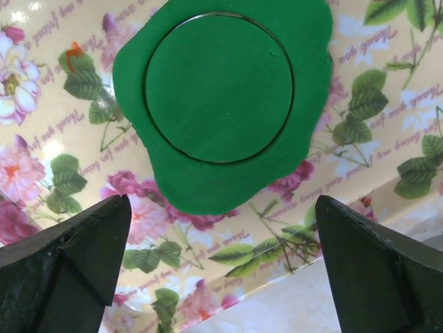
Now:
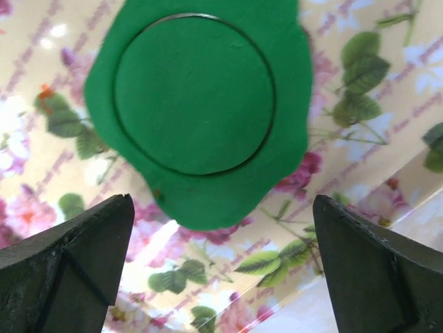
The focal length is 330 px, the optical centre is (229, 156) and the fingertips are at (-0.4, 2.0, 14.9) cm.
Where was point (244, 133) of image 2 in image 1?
[254, 130]
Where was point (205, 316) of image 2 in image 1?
[168, 299]
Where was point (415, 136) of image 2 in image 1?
[392, 165]
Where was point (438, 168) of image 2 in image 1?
[405, 195]
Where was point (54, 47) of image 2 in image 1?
[97, 10]
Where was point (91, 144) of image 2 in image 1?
[106, 111]
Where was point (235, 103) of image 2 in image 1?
[254, 101]
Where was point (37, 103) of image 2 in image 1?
[62, 58]
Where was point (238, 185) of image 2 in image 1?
[237, 178]
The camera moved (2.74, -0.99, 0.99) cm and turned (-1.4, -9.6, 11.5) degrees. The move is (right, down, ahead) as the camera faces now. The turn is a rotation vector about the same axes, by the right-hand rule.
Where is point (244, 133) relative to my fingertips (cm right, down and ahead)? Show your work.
Match in image 1: (254, 130)
Lens distortion: small
With the camera's turn undone = (254, 130) rotated by (1.4, 9.6, -11.5) degrees = (304, 111)
Disparity in x = 304 - 244 = 60 px
Pixels from centre = 304 - 229 = 75 px
Depth = (focal length · move right - pixels from centre · move ahead) / disparity = (330 · 2.74 - 75 · 0.99) / 60 = (904.2 - 74.25) / 60 = 829.95 / 60 = 13.8 cm
Right of the camera = (x - centre x) · depth / focal length = (244 - 229) · 13.8 / 330 = 0.6 cm
Down from the camera = (y - centre y) · depth / focal length = (133 - 156) · 13.8 / 330 = -1.0 cm
Offset = (right, down, depth) - fingertips = (0.6, -1.0, 13.8) - (-0.4, 2.0, 14.9) = (1.0, -3.0, -1.1) cm
Would the fingertips close on that exact spot? no
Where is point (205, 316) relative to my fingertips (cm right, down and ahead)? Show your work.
Match in image 1: (168, 299)
Lens distortion: small
With the camera's turn undone = (168, 299) rotated by (1.4, 9.6, -11.5) degrees = (252, 292)
Disparity in x = 252 - 205 = 47 px
Pixels from centre = 252 - 229 = 23 px
Depth = (focal length · move right - pixels from centre · move ahead) / disparity = (330 · 2.74 - 23 · 0.99) / 47 = (904.2 - 22.77) / 47 = 881.43 / 47 = 18.8 cm
Right of the camera = (x - centre x) · depth / focal length = (205 - 229) · 18.8 / 330 = -1.4 cm
Down from the camera = (y - centre y) · depth / focal length = (316 - 156) · 18.8 / 330 = 9.1 cm
Offset = (right, down, depth) - fingertips = (-1.4, 9.1, 18.8) - (-0.4, 2.0, 14.9) = (-1.0, 7.1, 3.9) cm
Would the fingertips close on that exact spot? no
